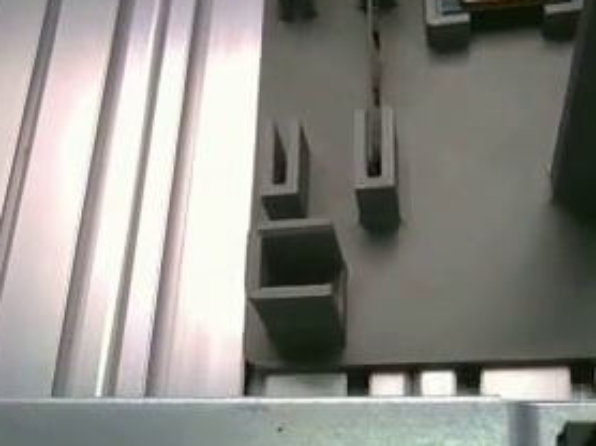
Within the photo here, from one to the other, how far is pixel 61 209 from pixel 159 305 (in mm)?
75

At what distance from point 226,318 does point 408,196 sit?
3.57 inches

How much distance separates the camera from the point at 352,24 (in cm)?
41.4

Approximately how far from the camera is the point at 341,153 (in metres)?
0.38

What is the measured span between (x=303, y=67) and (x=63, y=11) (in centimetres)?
14.2

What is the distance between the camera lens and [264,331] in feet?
1.11

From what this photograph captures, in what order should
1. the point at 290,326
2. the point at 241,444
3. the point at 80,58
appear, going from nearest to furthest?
the point at 241,444 → the point at 290,326 → the point at 80,58

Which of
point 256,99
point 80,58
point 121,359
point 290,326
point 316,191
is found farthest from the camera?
point 80,58

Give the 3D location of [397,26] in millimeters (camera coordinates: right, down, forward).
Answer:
(45, -88, 403)

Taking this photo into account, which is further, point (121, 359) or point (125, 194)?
point (125, 194)

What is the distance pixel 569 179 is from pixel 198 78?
0.18m

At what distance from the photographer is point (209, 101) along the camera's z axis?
40.9 cm

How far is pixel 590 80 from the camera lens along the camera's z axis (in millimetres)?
285

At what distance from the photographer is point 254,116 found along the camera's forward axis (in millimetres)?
399

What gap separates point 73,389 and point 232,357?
68 millimetres

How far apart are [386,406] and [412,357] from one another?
0.19 m

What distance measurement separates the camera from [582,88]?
0.950ft

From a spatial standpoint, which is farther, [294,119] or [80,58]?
[80,58]

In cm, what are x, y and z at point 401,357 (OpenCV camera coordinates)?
(4.0, 5.1, 32.0)

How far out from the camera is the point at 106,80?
0.43m

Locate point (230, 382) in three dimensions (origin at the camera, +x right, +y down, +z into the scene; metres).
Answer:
(-0.027, 0.063, 0.328)

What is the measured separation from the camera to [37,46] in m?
0.45
